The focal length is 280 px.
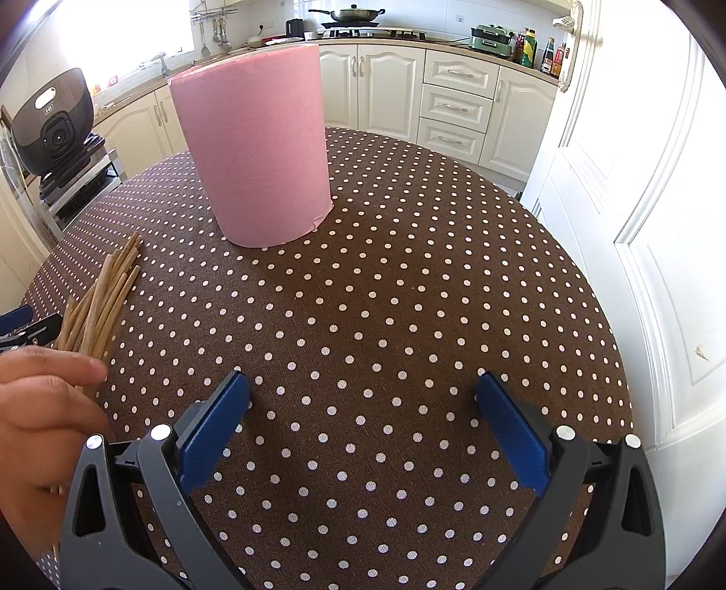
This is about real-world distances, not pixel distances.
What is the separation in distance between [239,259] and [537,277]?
0.185m

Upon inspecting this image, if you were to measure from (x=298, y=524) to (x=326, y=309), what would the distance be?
103 mm

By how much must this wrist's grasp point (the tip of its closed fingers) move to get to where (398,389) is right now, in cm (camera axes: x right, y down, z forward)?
(1.5, 0.4, -1.2)

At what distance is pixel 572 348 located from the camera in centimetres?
12.5

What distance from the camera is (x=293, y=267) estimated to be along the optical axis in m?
0.156

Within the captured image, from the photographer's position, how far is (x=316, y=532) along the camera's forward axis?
81 mm

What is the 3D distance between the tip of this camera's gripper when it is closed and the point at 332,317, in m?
0.031

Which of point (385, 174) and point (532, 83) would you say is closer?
point (385, 174)

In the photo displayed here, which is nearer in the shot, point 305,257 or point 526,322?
point 526,322

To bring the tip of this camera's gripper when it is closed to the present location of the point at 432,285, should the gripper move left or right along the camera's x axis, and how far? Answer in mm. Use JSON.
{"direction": "right", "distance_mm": 37}

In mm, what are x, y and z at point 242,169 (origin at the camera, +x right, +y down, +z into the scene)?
(-57, -61, 117)

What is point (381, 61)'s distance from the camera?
1152 mm

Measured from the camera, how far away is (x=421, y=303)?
0.143m

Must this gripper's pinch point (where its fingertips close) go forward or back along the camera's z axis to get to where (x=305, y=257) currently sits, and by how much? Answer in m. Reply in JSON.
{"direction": "forward", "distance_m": 0.031}

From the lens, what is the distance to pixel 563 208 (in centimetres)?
39.4

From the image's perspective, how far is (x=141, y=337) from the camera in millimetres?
127

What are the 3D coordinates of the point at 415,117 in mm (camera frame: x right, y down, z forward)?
(311, -1033, 1369)

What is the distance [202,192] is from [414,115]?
1.565 metres

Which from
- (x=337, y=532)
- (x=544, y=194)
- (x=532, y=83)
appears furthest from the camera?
(x=532, y=83)

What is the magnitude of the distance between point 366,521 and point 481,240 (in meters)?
0.169

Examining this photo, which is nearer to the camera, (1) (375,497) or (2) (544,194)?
(1) (375,497)

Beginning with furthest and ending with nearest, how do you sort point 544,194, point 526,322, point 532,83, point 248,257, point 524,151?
1. point 524,151
2. point 532,83
3. point 544,194
4. point 248,257
5. point 526,322

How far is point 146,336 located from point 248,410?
0.267ft

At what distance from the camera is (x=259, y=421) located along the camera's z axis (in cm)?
10.8

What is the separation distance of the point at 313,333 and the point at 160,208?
0.629 feet

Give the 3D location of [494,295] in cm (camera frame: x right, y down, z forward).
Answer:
(7.4, -0.1, 14.5)

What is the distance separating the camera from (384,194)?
0.193 m
